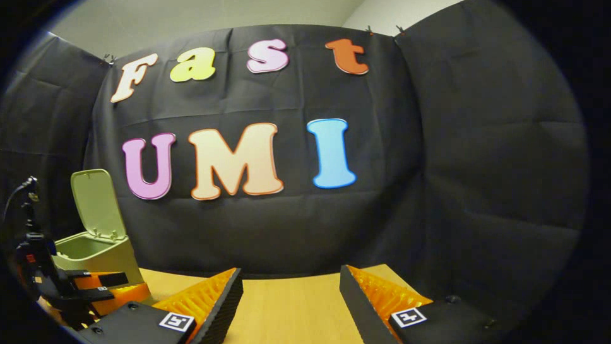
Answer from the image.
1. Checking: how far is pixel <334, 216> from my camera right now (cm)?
78.8 cm
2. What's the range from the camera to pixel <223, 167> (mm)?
746 mm
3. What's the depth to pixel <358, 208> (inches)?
31.6 in
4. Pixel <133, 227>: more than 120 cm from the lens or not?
no
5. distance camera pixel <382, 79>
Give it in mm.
898 mm
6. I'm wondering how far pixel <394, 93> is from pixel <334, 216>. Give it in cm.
71.1 cm
